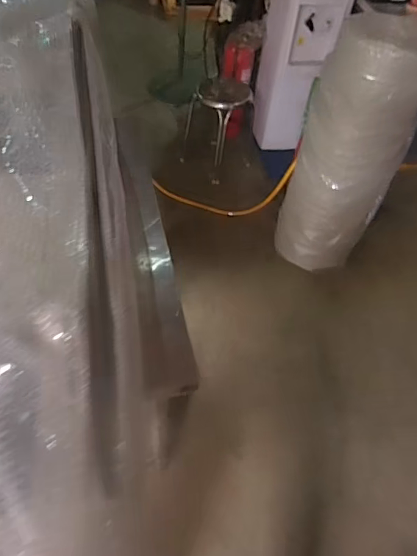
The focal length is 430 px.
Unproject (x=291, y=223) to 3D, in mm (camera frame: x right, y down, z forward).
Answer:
(387, -260, 2041)

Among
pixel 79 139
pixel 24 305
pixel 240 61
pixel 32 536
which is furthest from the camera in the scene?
pixel 240 61

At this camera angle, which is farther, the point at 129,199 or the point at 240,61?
the point at 240,61

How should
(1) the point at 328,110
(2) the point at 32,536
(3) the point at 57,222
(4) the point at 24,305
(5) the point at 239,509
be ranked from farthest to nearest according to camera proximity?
(1) the point at 328,110, (5) the point at 239,509, (3) the point at 57,222, (4) the point at 24,305, (2) the point at 32,536

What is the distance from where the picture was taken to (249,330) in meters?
1.869

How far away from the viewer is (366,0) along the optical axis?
2257mm

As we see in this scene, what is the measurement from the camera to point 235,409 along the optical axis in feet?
5.390

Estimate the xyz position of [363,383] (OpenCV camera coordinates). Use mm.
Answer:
(601, 408, 1707)

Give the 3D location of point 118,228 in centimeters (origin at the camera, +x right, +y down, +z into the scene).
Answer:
(-15.9, -8.7, 74.3)

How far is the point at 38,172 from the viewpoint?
29.15 inches

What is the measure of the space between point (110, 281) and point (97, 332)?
0.297 feet

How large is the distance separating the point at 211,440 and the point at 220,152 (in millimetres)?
1679

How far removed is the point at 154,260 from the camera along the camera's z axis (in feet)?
3.495

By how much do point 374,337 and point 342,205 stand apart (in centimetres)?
56.5

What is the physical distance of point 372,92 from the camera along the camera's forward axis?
4.833 feet

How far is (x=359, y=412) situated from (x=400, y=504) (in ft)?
1.011

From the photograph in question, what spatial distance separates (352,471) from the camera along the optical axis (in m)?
1.514

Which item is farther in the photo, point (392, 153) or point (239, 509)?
point (392, 153)

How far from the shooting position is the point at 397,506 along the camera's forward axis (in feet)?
4.795

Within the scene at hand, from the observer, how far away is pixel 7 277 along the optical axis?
1.859 ft

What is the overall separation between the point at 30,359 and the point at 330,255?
69.58 inches

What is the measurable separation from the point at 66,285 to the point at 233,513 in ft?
3.588

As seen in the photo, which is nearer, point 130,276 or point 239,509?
point 130,276
